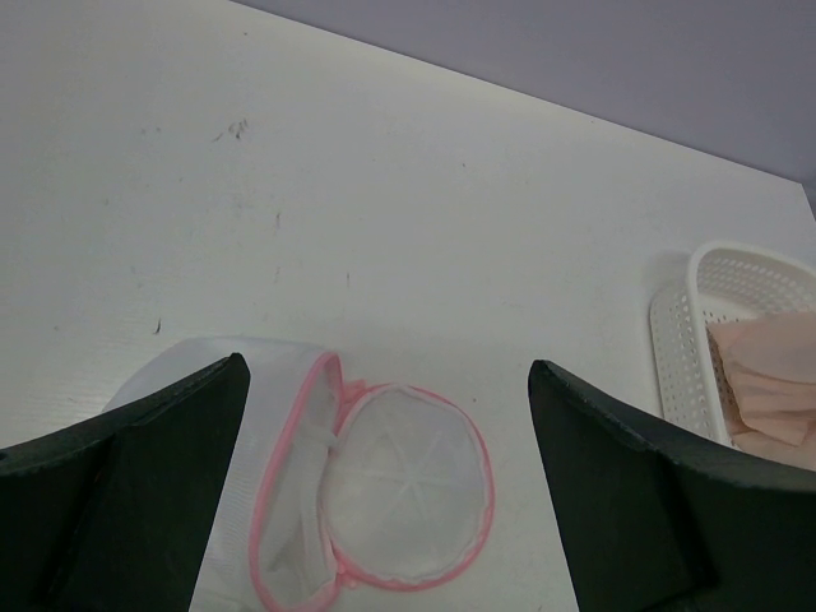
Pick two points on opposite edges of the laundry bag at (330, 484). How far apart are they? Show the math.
True span ~ 22.8 cm
Edge pixels: (244, 338), (391, 588)
Span in pixels = sqrt((391 - 244)**2 + (588 - 338)**2) = 290 px
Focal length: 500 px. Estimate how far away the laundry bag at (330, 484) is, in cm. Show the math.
Distance = focal length * true span / span in pixels = 500 * 22.8 / 290 = 39.3 cm
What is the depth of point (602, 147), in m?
0.662
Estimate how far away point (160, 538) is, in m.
0.098
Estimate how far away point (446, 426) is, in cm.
44.5
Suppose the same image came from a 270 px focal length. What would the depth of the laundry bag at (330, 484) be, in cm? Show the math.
Distance = focal length * true span / span in pixels = 270 * 22.8 / 290 = 21.2 cm
